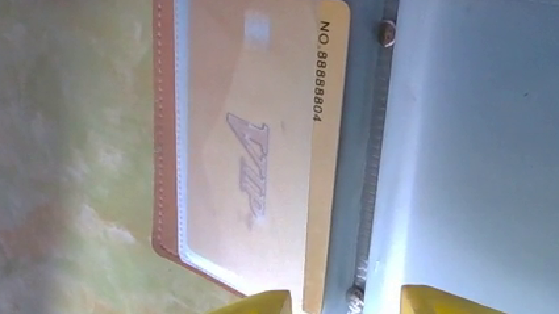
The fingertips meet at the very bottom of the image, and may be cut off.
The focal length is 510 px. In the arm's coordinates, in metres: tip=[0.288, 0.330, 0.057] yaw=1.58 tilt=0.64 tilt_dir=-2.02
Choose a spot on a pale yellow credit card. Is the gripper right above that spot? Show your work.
Pale yellow credit card: pixel (258, 229)
Going straight down, the gripper lands at: (414, 254)
Gap right in the picture ≈ -0.049 m
Gap up in the picture ≈ -0.005 m (as if seen from straight overhead; perspective puts the point's pixel above the landing spot)
Picture right, in the arm's axes = (cos(yaw), sin(yaw)) = (cos(1.58), sin(1.58)) = (-0.009, 1.000)
Picture up, in the arm's axes = (-sin(yaw), cos(yaw)) = (-1.000, -0.009)
Move = gap right × picture right + gap up × picture up = -0.049 × (-0.009, 1.000) + (-0.005) × (-1.000, -0.009) = (0.005, -0.049) m
Goal = tip + move = (0.288, 0.330) + (0.005, -0.049) = (0.293, 0.281) m
Distance to move = √(0.005² + (-0.049)²) = 0.049 m
Lined up (within 0.02 m)? 0.049 ≥ 0.02, so no
